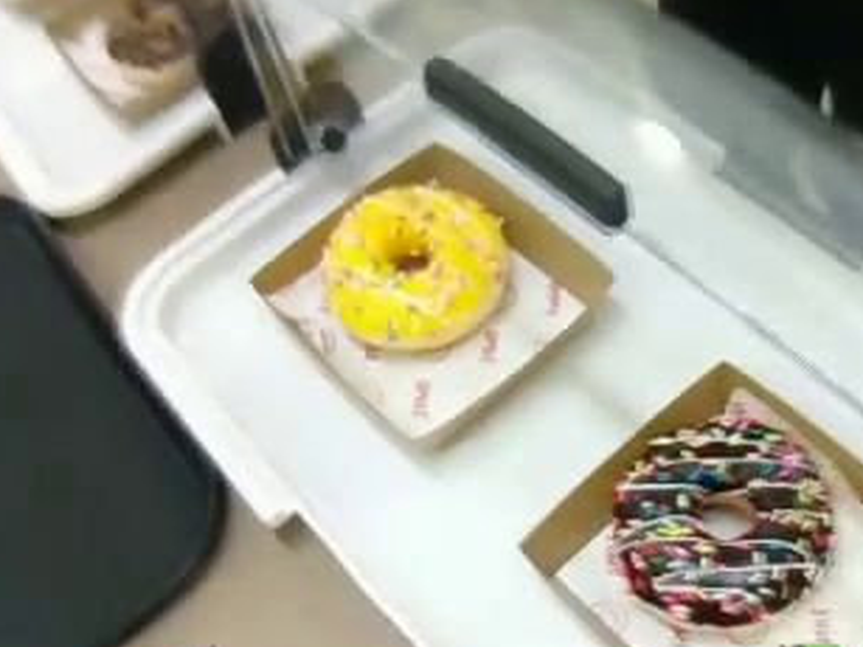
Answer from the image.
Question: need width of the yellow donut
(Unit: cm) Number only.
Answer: 9.3

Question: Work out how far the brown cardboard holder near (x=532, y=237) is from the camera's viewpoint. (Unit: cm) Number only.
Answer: 51.8

